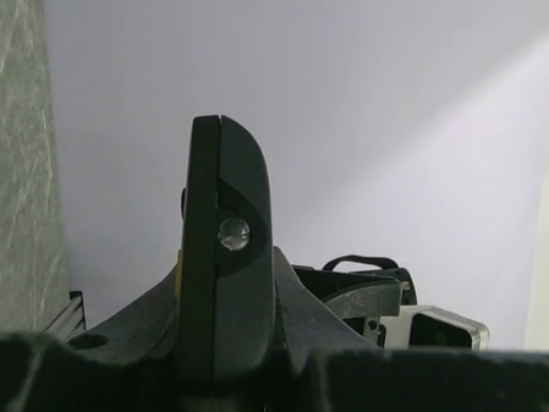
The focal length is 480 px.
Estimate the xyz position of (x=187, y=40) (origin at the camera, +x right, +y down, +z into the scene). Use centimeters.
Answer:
(-14.2, -27.0, 77.1)

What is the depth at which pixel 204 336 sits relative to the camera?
69 millimetres

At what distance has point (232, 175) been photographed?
80 mm

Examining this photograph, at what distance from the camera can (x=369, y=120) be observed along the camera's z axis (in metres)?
0.833

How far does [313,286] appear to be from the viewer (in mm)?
283

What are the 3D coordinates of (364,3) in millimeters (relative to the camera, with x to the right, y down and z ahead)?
(151, -339, 793)

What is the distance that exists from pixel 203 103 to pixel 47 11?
0.284m

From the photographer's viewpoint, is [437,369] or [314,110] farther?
[314,110]

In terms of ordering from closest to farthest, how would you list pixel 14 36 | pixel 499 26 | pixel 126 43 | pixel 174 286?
1. pixel 174 286
2. pixel 14 36
3. pixel 126 43
4. pixel 499 26

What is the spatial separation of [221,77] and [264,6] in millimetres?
135

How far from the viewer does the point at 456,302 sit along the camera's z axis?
0.946 metres

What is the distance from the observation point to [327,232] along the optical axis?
2.838 ft

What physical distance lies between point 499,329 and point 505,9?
0.612m

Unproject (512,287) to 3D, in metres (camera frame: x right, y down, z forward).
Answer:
(0.475, 0.163, 0.965)

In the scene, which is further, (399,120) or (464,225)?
(464,225)

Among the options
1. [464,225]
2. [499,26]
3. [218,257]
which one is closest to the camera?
[218,257]

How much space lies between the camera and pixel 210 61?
781 millimetres

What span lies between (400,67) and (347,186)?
222 millimetres

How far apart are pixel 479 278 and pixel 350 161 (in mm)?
359

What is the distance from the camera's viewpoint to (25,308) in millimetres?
611

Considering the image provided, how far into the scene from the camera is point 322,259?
87.5 centimetres

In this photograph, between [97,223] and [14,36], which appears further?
[97,223]

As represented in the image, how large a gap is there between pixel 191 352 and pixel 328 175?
785mm
